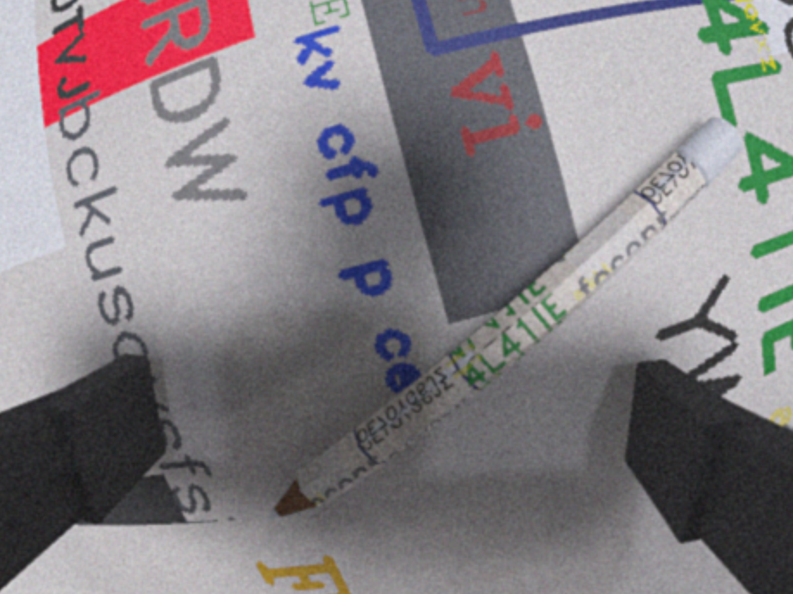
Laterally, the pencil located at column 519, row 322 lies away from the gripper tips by 1.1 inches to the right.
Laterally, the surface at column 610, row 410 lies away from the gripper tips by 2.0 inches to the right.
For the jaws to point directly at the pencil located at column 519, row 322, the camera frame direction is up.
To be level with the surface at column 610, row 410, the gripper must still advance 0.4 inches.
